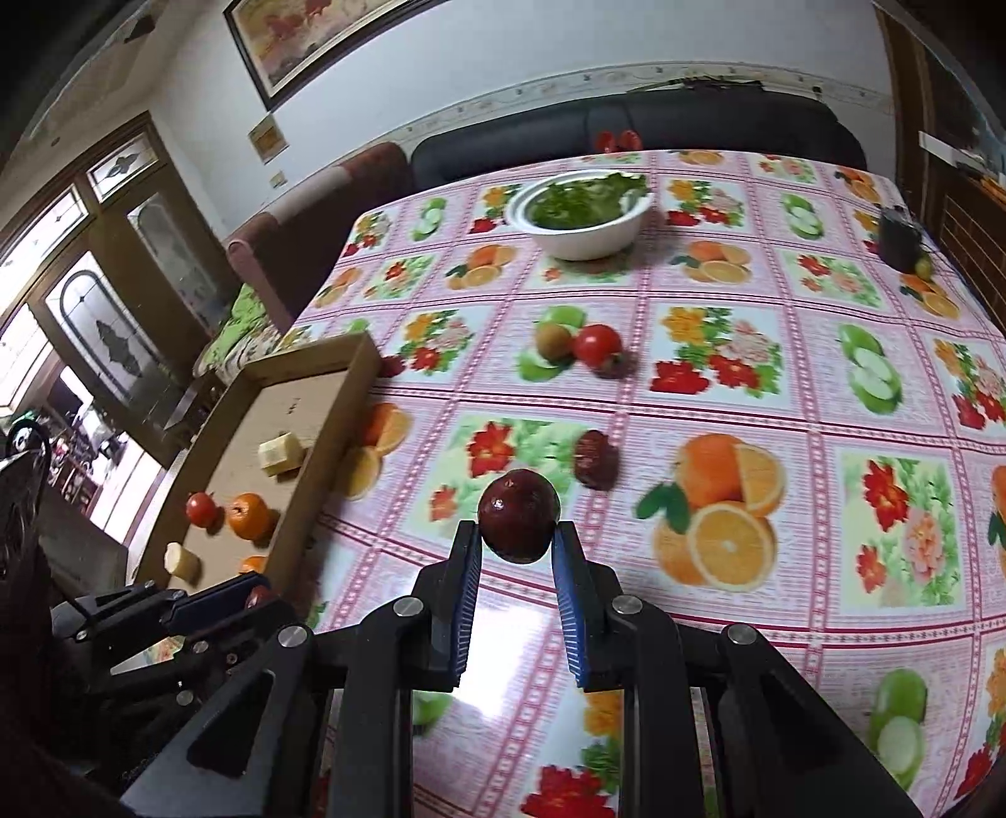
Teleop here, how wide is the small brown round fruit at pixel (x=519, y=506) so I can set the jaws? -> 0.025m
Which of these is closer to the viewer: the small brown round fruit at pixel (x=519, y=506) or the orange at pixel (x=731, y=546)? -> the small brown round fruit
